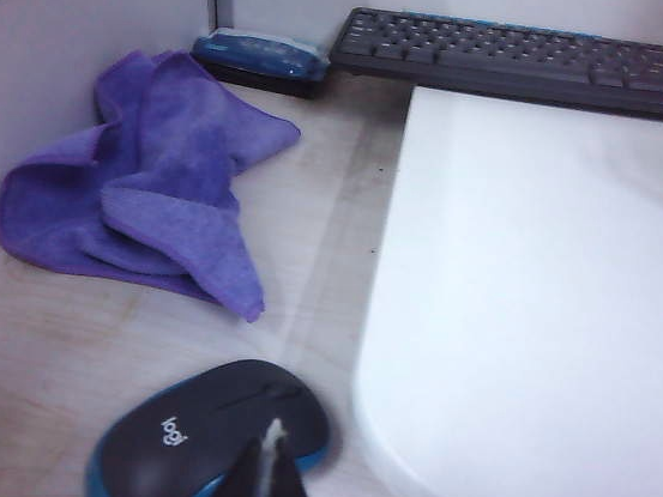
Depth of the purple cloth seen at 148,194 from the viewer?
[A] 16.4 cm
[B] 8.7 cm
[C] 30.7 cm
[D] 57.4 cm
C
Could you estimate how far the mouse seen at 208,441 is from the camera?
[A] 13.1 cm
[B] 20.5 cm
B
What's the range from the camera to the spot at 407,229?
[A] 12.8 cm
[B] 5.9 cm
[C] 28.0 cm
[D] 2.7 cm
C
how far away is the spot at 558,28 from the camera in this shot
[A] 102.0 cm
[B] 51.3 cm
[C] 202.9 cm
B
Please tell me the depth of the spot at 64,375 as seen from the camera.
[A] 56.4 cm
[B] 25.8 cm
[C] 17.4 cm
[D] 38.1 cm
B
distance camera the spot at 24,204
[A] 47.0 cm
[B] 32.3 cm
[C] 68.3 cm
B
